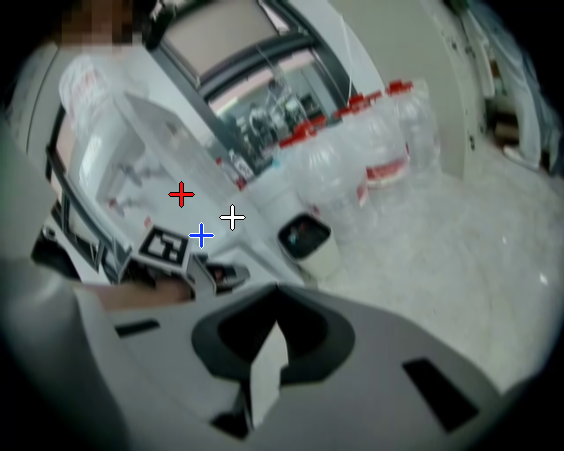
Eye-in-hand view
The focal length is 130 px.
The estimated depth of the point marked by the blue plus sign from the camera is 31 cm.
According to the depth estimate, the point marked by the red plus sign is 26 cm from the camera.
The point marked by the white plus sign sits 30 cm from the camera.
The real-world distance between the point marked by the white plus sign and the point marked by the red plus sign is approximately 13 cm.
